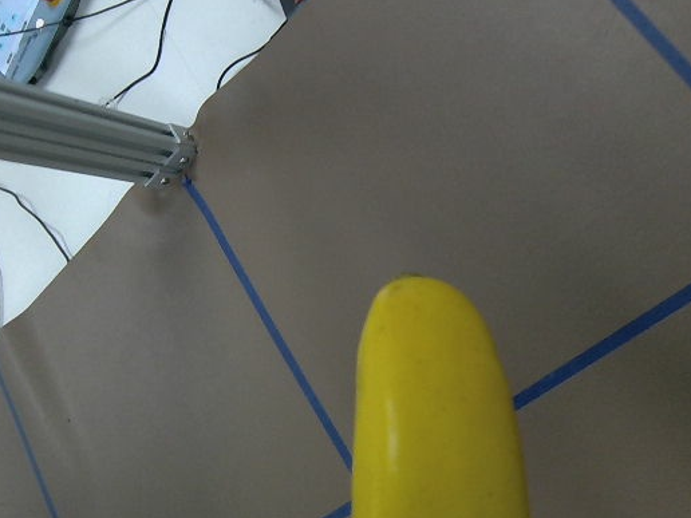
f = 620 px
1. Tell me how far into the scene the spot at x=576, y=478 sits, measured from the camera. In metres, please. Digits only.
0.437
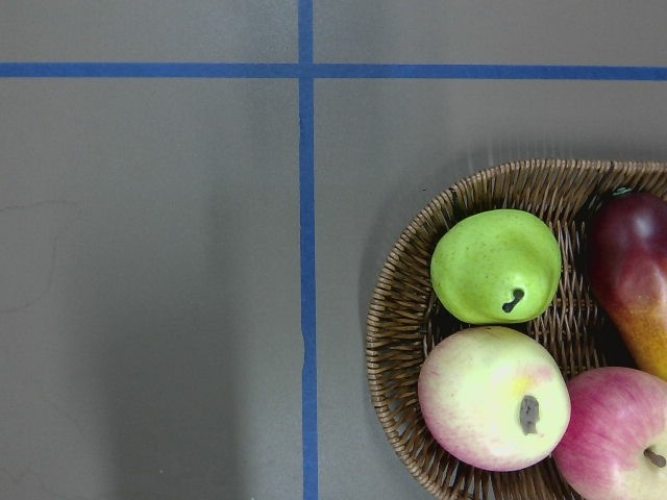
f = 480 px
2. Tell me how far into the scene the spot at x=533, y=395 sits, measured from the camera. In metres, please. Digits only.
0.262
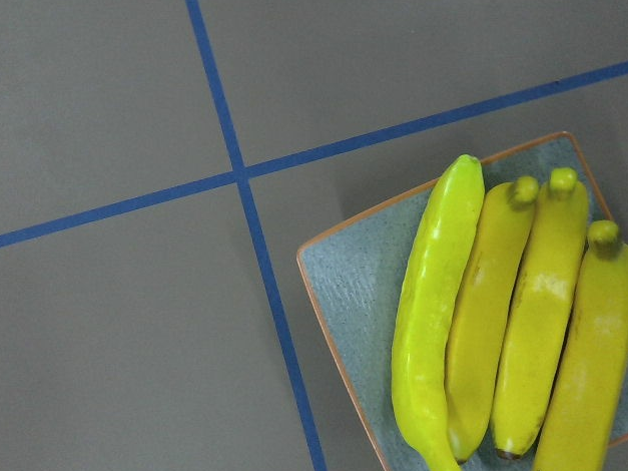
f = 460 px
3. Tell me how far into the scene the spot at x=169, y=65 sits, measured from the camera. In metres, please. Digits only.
0.389
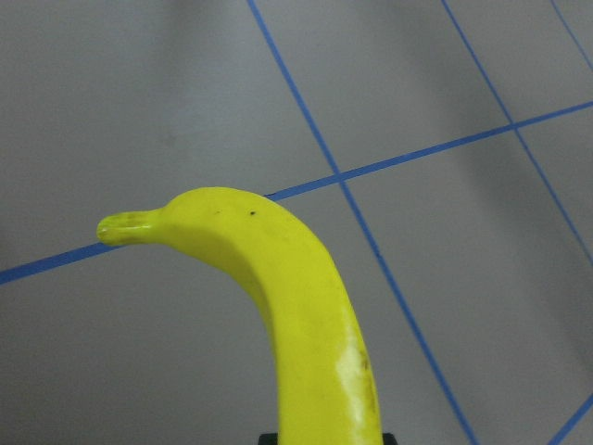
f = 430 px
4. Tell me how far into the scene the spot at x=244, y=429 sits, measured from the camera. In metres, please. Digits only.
0.374
